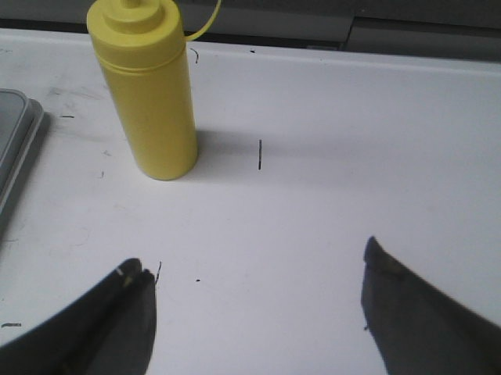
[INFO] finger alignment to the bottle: Left: 3 inches; up: 3 inches
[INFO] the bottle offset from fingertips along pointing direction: 6 inches
